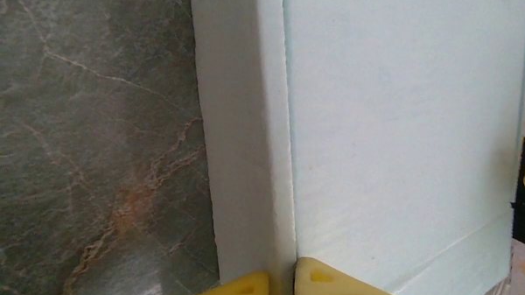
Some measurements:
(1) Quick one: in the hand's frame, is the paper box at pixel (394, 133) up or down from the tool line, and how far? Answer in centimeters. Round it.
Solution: Up by 3 centimeters
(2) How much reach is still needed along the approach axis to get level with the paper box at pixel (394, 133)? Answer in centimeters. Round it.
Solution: About 3 centimeters
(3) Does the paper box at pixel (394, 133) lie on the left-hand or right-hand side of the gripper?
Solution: Right
